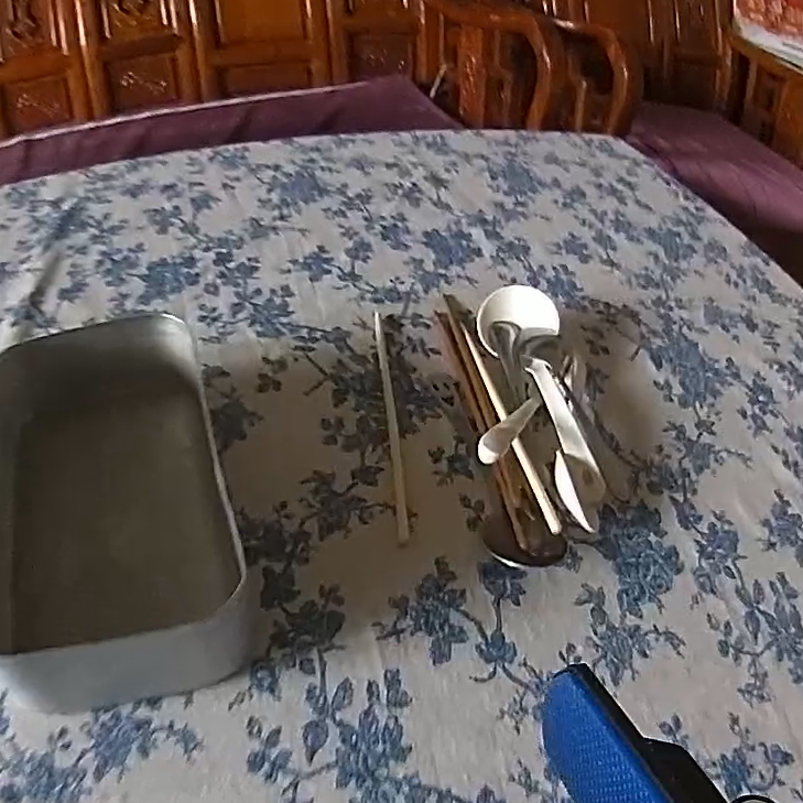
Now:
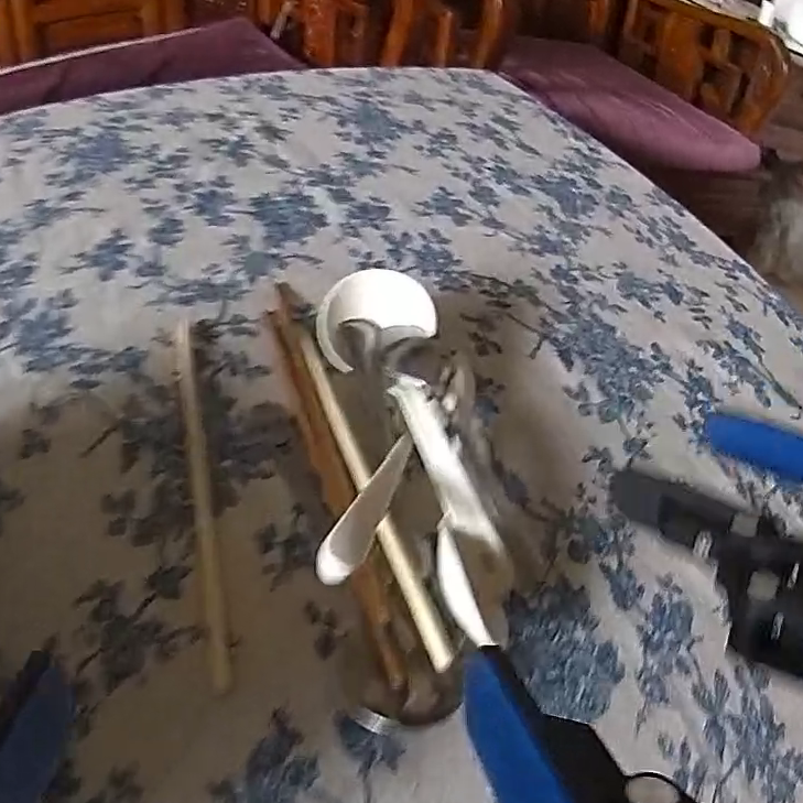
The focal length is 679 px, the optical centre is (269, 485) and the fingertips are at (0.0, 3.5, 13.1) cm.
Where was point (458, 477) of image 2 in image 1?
[571, 423]
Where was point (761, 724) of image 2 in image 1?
[790, 624]
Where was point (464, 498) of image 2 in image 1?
[574, 436]
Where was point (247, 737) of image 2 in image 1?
[418, 572]
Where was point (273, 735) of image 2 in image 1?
[436, 573]
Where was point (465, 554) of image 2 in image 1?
[573, 470]
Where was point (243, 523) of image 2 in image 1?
[421, 444]
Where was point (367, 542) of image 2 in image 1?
[505, 448]
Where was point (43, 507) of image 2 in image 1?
[276, 423]
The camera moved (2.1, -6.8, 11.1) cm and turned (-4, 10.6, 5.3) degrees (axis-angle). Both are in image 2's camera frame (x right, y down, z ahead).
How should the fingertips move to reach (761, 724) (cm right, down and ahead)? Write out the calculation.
Same point in image 1: (790, 624)
Lens distortion: too large to triangulate
Estimated depth ≈ 21.0 cm
Right of the camera ≈ 20.1 cm
Down from the camera ≈ 9.7 cm
Offset = (right, down, depth) - fingertips = (20.1, 9.7, 21.0) - (0.0, 3.5, 13.1) = (20.1, 6.2, 7.9) cm
Between the fingers? no
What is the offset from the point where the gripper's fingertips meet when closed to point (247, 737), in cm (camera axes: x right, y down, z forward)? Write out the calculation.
Same point in image 1: (418, 572)
Lens distortion: small
Without the rotation = (418, 572) rotated by (4, -10.6, -5.3) degrees = (295, 515)
Parallax in y = 515 - 737 = -222 px
Pixels from centre = 515 - 485 = 30 px
Depth = (focal length · move down - pixels from centre · move ahead) / parallax = (679 · (-6.8) - 30 · 11.1) / (-222) = (-4617.2 - 333) / (-222) = -4950.2 / (-222) = 22.3 cm
Right of the camera ≈ -0.8 cm
Down from the camera ≈ 8.7 cm
Offset = (right, down, depth) - fingertips = (-0.8, 8.7, 22.3) - (0.0, 3.5, 13.1) = (-0.8, 5.2, 9.2) cm
Between the fingers? no
